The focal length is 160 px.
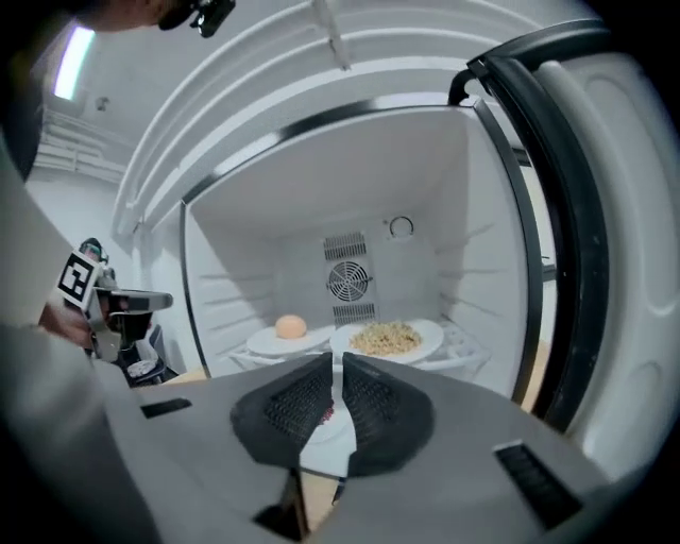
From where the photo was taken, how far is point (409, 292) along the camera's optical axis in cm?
30.0

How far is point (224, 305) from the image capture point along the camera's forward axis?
23.0 centimetres

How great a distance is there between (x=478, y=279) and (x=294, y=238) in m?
0.346

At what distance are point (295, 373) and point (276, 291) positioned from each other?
12.37 inches

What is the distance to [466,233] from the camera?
0.151m

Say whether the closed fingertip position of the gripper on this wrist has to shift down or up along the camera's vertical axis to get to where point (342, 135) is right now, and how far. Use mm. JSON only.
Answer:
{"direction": "up", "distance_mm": 183}

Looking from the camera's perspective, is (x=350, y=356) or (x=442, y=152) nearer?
(x=350, y=356)

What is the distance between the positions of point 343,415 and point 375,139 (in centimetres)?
42.1

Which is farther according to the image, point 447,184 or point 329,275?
point 329,275

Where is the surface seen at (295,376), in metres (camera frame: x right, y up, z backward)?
(-0.022, -0.052, -0.072)

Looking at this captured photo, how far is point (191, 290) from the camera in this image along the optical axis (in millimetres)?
182

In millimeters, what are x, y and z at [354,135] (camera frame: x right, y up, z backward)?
(14, 131, -123)

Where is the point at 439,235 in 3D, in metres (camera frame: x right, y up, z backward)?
(0.161, 0.063, -0.231)

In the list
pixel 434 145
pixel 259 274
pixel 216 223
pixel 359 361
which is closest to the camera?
pixel 359 361

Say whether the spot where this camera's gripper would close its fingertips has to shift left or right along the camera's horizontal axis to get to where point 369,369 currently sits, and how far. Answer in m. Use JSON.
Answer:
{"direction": "right", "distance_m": 0.023}

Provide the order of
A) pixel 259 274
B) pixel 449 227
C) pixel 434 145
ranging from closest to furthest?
pixel 434 145 < pixel 449 227 < pixel 259 274

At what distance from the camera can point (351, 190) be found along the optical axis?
0.733ft

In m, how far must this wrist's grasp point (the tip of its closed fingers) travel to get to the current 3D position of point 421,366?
0.108

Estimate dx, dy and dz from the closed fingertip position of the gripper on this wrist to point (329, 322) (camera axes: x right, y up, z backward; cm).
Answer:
(-1.5, -5.3, -24.0)

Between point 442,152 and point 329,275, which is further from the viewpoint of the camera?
point 329,275

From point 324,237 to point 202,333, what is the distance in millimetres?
283

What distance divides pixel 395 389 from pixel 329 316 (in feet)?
0.957

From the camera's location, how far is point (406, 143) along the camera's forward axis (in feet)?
0.429

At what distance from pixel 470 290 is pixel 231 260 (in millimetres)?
363

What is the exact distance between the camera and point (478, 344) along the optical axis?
0.141 meters

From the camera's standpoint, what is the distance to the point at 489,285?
0.408 ft

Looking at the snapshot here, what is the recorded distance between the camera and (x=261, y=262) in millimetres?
329
